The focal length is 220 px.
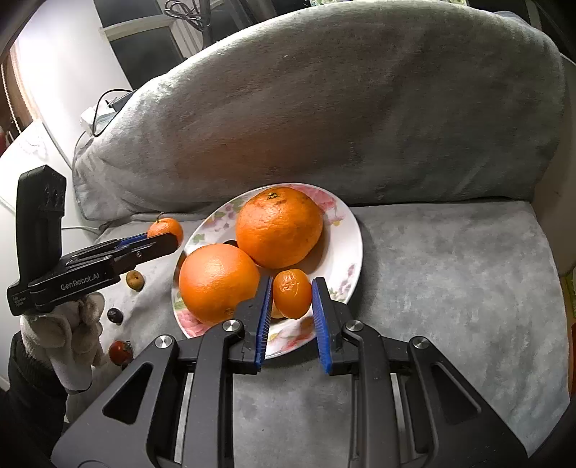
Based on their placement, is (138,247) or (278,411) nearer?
(278,411)

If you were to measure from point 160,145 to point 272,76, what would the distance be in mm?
144

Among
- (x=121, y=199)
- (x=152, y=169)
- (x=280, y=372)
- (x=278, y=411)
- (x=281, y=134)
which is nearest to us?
(x=278, y=411)

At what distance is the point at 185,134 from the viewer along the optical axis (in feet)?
0.62

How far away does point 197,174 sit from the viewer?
23.1 centimetres

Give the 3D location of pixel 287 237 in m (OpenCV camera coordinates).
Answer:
(-0.002, 0.007, 0.161)

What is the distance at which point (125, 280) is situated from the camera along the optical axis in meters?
0.27

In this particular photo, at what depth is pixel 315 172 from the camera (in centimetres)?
20.8

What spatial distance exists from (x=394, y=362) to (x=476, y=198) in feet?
0.66

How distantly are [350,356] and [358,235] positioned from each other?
10.6 cm

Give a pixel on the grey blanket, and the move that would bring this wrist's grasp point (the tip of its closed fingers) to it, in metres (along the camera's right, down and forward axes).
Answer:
(449, 273), offset (0.125, 0.000, 0.010)

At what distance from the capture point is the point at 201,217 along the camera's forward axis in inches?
11.89

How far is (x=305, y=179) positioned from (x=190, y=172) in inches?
5.14

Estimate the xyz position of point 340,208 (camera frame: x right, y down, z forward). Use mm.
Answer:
(43, -16, 186)

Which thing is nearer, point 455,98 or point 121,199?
point 455,98

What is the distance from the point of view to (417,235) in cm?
17.2

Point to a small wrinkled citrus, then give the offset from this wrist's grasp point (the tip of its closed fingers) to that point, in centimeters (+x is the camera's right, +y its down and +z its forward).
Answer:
[291, 293], offset (0.0, -0.1, -1.4)

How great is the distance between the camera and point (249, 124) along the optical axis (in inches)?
6.92

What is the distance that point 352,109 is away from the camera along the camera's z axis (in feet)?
0.49
